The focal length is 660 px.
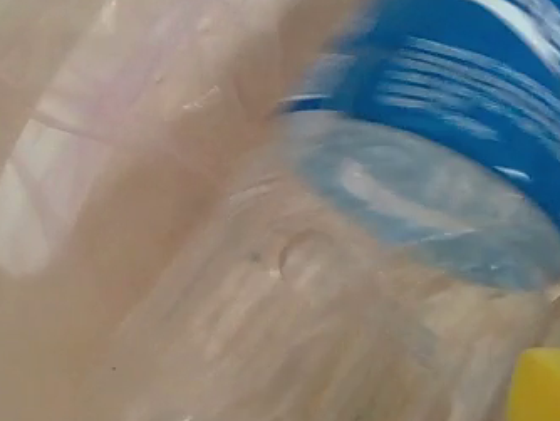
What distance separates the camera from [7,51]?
11.3cm

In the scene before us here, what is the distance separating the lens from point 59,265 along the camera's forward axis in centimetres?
14.5

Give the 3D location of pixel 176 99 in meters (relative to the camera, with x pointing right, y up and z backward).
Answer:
(-0.026, 0.028, -0.164)

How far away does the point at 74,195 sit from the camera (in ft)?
0.472

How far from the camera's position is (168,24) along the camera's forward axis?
0.147 m

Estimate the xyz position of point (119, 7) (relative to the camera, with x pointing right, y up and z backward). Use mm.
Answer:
(-33, 42, -131)

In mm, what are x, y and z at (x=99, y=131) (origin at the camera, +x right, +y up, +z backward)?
(-41, 18, -145)

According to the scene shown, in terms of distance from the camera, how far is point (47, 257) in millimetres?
140

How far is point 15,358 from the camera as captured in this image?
13.3 centimetres

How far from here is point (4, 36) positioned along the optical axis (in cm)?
11.1

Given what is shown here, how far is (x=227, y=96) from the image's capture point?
17.7cm

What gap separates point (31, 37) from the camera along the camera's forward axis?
0.116m

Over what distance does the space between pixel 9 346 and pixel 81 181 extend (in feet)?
0.124
